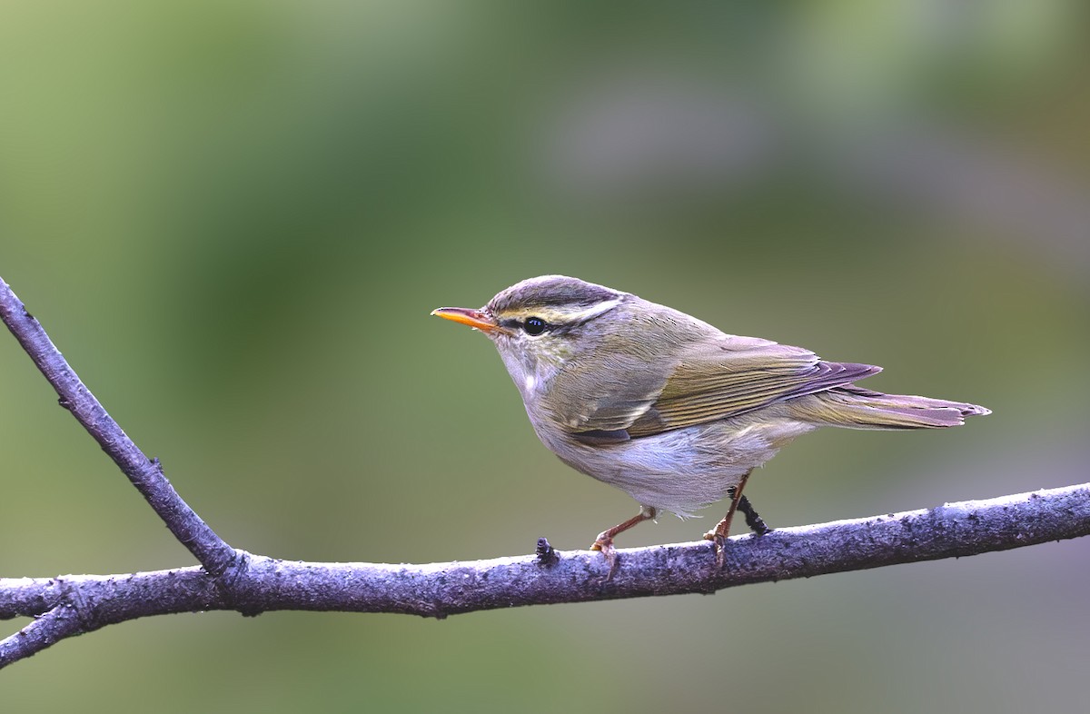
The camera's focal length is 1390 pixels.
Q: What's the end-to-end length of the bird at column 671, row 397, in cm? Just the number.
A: 10.3
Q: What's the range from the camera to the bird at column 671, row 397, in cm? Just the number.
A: 25.6
